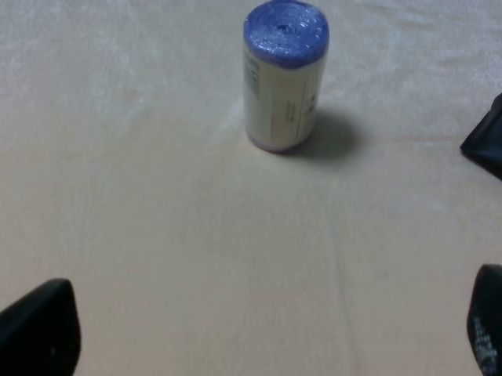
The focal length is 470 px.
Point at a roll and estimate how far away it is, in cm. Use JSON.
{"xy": [284, 76], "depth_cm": 33.2}
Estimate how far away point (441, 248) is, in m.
0.358
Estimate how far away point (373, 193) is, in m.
0.382
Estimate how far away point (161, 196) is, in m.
0.363
